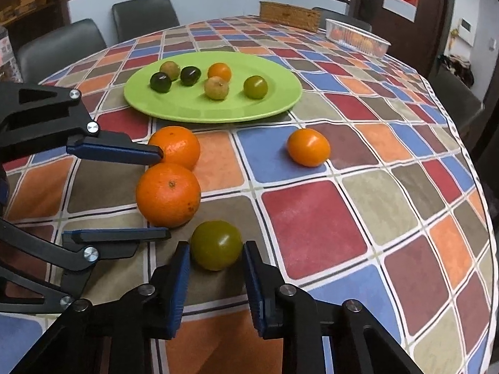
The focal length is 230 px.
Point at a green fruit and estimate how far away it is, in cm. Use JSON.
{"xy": [216, 244], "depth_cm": 11.1}
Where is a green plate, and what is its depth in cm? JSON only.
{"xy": [272, 96], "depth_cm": 23.7}
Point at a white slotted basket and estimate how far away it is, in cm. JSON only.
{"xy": [358, 35], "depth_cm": 49.3}
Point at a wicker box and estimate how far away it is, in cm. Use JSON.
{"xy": [288, 15], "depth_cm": 68.9}
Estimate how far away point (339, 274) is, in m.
0.120
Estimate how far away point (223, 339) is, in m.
0.099
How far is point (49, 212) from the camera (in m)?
0.148
